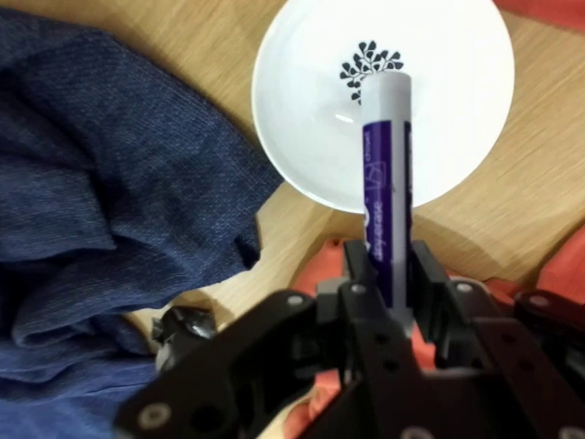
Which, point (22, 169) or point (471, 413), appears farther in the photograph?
point (22, 169)

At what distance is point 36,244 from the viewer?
34.1 centimetres

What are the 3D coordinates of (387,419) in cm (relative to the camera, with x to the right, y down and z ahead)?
(1.6, 3.2, 7.2)

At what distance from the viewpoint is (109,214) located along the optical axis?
0.352 m

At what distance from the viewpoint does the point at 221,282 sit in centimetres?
41.9

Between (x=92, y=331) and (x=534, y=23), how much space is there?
0.434 m

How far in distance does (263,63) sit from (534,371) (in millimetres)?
208

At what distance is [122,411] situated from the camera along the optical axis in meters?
0.084

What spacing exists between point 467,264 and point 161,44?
0.307m

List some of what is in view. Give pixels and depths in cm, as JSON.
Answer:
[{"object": "marker", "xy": [381, 164], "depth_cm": 15.0}]

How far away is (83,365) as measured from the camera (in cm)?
42.5

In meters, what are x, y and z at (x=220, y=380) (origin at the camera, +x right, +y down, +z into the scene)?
(-0.015, 0.033, 0.091)

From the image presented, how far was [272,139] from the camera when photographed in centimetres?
27.5

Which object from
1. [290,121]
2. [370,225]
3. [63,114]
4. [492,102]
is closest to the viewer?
[370,225]

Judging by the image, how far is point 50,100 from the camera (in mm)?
323

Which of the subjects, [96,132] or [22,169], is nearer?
[22,169]

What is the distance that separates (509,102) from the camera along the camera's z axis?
25.0 cm

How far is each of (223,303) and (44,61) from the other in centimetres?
24.9
